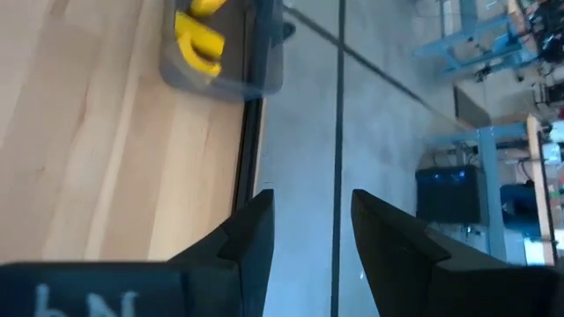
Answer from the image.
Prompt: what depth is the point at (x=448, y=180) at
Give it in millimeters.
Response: 2401 millimeters

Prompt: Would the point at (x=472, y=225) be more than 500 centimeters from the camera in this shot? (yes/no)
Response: No

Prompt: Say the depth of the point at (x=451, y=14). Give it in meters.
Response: 2.726 meters

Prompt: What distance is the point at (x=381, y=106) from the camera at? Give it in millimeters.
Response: 2324 millimeters

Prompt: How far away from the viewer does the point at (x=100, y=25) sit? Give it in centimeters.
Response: 31.4 centimeters

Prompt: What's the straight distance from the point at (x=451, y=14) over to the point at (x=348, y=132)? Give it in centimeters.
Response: 183.6 centimeters

